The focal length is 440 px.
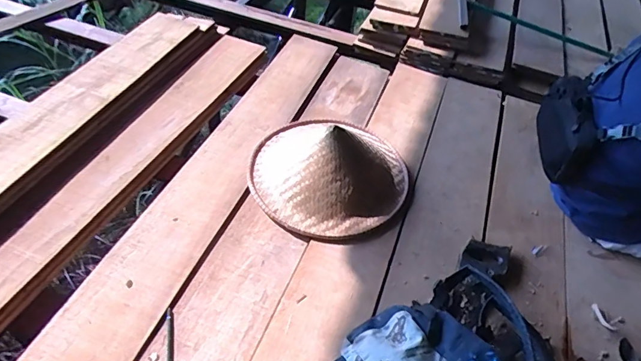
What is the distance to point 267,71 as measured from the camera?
132.6 cm

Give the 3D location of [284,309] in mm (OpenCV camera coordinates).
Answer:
(-74, 264, 905)

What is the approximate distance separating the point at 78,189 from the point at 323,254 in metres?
0.630

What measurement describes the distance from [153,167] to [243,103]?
0.304m

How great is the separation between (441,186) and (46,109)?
1.072 meters

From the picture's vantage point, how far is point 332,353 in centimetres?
83.8

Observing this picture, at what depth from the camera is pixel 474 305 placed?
3.061 ft

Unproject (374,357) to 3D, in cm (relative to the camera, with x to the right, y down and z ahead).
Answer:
(8.8, 28.4, 71.0)

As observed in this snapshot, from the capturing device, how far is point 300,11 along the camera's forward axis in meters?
2.321

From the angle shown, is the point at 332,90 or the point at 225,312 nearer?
the point at 225,312

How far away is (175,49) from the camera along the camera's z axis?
1464mm

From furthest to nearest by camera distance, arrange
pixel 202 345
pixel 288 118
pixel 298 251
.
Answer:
pixel 288 118
pixel 298 251
pixel 202 345

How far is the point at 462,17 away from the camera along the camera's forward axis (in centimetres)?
161.4

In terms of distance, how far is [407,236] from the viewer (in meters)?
1.037

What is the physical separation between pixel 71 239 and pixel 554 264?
1.124 m

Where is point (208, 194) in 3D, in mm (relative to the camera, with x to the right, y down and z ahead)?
(-276, 35, 1090)

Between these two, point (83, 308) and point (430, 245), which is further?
point (430, 245)

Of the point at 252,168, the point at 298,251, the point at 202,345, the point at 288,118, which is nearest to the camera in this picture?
the point at 202,345

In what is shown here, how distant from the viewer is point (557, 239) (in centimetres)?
107.4

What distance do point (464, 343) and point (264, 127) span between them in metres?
0.794

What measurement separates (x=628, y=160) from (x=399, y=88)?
0.710 m

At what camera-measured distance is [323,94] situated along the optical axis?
136.1cm

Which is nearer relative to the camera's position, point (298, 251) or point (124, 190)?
point (298, 251)
